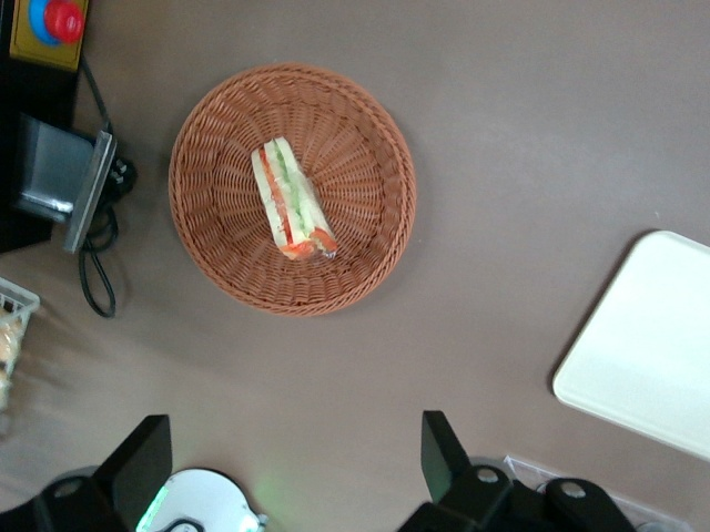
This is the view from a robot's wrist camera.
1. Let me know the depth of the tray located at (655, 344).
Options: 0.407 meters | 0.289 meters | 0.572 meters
0.572 meters
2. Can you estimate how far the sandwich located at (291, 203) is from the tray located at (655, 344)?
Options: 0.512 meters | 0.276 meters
0.512 meters
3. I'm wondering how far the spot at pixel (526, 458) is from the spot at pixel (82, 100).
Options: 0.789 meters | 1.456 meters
0.789 meters
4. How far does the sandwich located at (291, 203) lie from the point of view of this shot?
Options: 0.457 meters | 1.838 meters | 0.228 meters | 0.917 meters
0.457 meters
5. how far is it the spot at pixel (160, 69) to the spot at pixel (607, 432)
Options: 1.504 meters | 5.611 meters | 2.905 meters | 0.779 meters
0.779 meters
